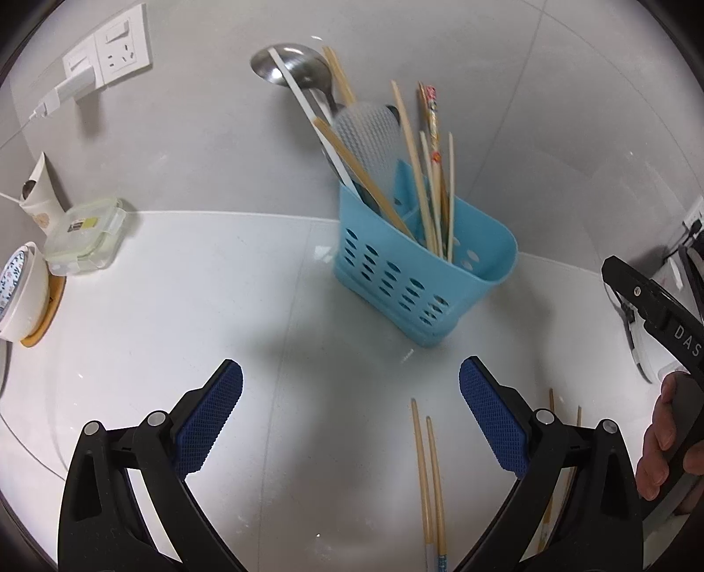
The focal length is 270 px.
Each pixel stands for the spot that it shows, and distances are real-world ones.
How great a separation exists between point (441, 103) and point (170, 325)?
38.2cm

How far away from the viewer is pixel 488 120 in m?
0.215

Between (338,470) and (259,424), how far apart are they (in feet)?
0.285

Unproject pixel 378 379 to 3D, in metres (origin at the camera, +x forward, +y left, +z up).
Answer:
(0.265, -0.030, -0.092)

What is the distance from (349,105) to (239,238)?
235mm

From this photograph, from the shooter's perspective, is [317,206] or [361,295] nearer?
[361,295]

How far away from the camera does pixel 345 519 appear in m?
0.186

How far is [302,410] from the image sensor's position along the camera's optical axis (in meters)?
0.242

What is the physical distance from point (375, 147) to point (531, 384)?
0.322 m

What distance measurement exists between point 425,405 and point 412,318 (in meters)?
0.093

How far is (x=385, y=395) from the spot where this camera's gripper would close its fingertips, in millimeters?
150

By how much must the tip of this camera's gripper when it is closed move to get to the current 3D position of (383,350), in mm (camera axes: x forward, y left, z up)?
(151, -37, -31)

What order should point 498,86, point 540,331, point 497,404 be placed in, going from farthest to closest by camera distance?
point 540,331 → point 498,86 → point 497,404

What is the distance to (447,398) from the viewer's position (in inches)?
10.17

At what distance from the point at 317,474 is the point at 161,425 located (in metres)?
0.200

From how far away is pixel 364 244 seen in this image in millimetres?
244

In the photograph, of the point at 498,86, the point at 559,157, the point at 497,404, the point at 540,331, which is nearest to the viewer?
the point at 497,404

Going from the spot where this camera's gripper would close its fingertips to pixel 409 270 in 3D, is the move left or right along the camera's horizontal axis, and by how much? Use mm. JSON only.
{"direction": "right", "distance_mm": 50}

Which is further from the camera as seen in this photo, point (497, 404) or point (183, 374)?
point (183, 374)

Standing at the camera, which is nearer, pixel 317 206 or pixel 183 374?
pixel 183 374

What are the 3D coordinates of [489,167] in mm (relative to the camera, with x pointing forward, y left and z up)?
(265, -165, 143)

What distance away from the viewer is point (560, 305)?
33.8 centimetres

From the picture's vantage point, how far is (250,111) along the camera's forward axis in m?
0.230

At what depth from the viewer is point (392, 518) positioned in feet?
0.619

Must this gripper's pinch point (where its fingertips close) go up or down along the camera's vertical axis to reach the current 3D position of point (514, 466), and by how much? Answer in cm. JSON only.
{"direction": "down", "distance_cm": 1.9}

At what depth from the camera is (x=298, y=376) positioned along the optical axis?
25.9cm

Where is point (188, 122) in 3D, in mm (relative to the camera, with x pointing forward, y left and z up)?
(232, 188, 196)
